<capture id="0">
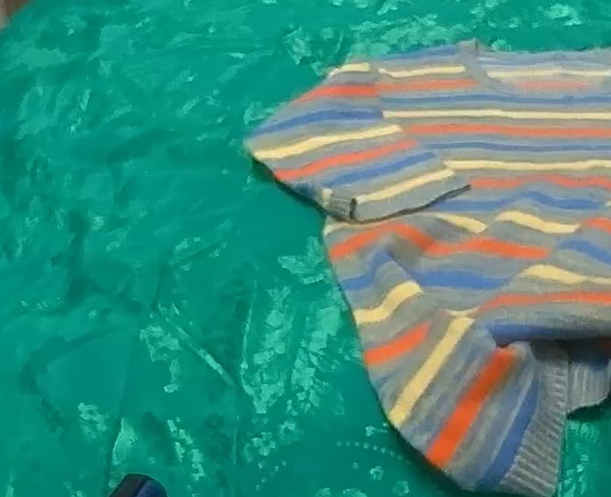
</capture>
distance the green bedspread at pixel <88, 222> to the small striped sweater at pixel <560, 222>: 0.333 m
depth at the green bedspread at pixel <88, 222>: 0.420 m
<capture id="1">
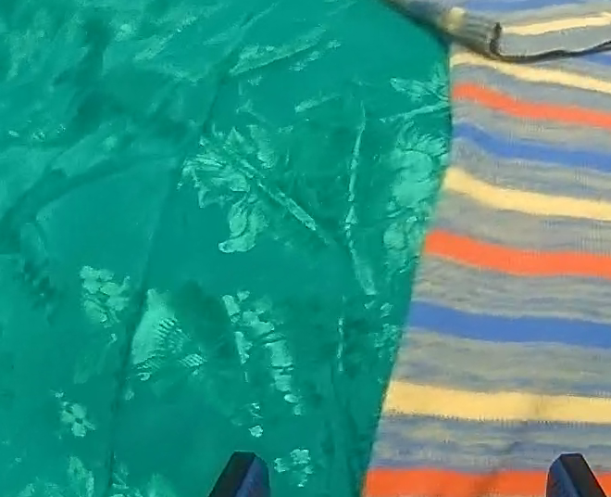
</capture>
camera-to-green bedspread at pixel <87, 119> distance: 0.257 m
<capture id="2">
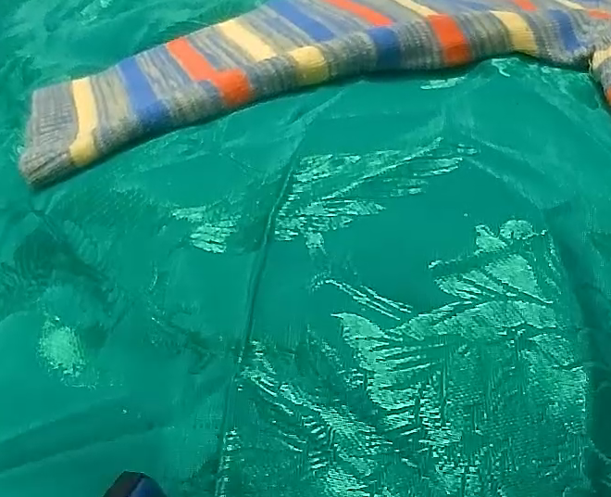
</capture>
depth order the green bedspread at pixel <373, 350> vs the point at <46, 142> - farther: the point at <46, 142>
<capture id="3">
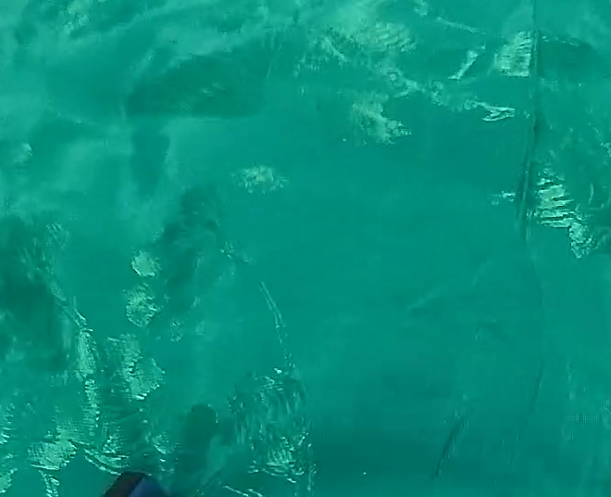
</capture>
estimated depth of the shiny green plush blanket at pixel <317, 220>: 0.131 m
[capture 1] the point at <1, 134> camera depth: 0.264 m
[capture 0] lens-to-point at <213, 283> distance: 0.343 m
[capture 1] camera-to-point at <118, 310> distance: 0.196 m
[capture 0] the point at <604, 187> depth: 0.340 m
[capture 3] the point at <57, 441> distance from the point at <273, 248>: 0.061 m
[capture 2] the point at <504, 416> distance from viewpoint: 0.098 m
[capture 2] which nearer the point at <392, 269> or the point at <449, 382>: the point at <449, 382>
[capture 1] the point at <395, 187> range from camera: 0.207 m
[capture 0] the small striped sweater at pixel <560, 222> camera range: 0.312 m
